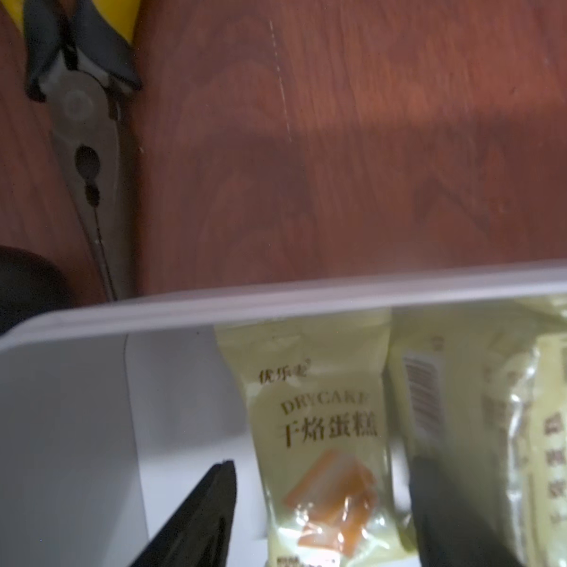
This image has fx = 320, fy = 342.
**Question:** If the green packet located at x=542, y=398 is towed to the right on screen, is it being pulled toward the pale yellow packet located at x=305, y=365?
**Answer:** no

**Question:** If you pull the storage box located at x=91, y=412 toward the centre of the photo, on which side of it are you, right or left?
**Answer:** right

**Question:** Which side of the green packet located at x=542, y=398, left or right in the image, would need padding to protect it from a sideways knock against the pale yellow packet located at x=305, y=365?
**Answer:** left

